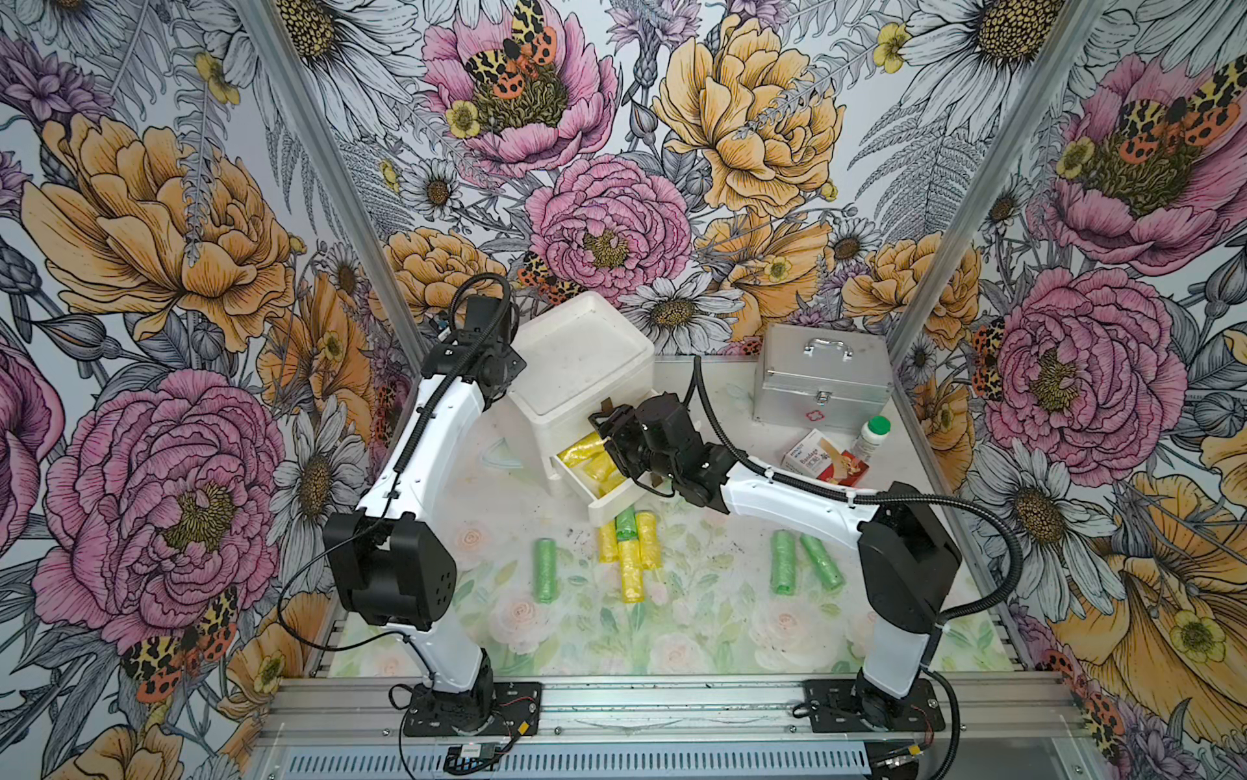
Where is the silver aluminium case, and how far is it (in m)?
(805, 376), 1.000 m
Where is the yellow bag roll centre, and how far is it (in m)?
(648, 554), 0.886 m
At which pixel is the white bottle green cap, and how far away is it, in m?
(875, 431), 0.982 m
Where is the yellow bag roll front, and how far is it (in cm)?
(630, 551), 89.9 cm
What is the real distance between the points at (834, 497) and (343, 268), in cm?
96.0
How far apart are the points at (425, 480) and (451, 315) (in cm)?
32.5
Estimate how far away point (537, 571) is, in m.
0.876
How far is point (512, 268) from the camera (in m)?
1.080
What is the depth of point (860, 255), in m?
1.057
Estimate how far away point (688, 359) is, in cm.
128.4
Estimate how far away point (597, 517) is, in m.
0.847
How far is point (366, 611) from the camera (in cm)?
48.6
